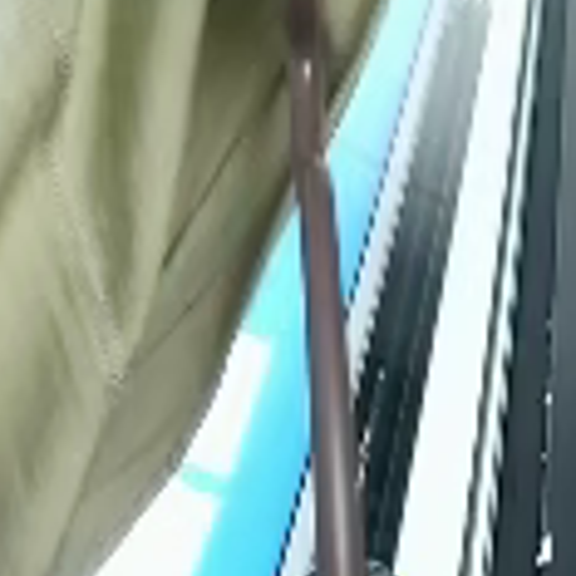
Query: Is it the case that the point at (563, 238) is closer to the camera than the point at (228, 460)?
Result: No
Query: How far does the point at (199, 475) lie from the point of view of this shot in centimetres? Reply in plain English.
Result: 42.2 centimeters.
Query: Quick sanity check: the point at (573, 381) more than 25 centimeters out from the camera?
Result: Yes
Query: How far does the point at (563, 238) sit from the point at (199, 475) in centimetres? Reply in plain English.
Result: About 30.4 centimeters.
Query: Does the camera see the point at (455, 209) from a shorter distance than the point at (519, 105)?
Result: Yes
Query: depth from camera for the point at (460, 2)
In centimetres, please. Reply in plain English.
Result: 82.0 centimeters or so.
